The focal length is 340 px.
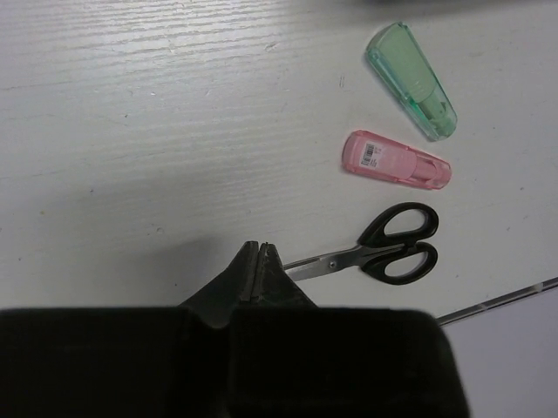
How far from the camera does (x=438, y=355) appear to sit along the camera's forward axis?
1.19 inches

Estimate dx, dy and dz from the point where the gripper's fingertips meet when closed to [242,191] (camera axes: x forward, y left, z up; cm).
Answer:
(6.1, 1.3, 3.0)

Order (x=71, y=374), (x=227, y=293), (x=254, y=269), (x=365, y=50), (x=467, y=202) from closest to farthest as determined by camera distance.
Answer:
(x=71, y=374) → (x=227, y=293) → (x=254, y=269) → (x=365, y=50) → (x=467, y=202)

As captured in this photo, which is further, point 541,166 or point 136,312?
point 541,166

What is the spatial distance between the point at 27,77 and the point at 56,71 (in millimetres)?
13

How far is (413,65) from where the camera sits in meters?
0.206

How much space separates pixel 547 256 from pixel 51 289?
1.315ft

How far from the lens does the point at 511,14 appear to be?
0.230m

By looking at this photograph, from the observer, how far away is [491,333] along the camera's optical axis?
1.037 feet

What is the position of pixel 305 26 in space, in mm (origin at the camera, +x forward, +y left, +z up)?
(194, -19, 106)

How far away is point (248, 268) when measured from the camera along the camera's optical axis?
0.110 metres

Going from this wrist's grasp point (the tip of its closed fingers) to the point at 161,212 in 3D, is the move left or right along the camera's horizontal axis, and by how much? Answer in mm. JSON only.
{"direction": "left", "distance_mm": 59}

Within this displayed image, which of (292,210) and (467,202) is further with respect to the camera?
(467,202)

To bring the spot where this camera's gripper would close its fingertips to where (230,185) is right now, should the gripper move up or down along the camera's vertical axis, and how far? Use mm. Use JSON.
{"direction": "up", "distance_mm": 33}

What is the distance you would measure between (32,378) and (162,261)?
0.610 ft

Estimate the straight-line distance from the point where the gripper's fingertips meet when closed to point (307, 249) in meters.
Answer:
0.092

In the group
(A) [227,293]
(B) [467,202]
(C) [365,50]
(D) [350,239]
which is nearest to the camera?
(A) [227,293]

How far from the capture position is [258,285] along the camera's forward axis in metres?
0.095

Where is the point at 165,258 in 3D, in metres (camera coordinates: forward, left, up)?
(0.209, 0.065, -0.028)

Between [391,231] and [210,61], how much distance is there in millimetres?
168

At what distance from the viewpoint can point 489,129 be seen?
252 mm

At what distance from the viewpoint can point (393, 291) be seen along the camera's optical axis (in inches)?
10.63

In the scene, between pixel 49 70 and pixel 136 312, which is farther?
pixel 49 70

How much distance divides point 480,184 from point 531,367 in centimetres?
22.7

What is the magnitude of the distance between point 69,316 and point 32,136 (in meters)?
0.178

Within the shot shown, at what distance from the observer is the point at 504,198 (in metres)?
0.277

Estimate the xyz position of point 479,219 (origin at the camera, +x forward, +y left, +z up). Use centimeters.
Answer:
(27.5, -16.9, -0.6)
